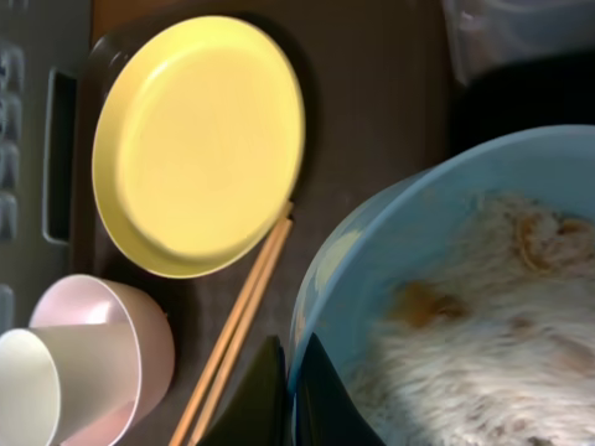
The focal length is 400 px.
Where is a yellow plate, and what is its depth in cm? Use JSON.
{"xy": [202, 128], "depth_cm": 29.6}
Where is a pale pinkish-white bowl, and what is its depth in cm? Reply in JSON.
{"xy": [86, 299], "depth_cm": 30.8}
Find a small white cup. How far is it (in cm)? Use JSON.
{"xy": [58, 378], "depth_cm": 22.3}
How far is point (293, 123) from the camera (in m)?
0.25
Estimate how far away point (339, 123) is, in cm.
25.2
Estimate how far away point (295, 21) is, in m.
0.27
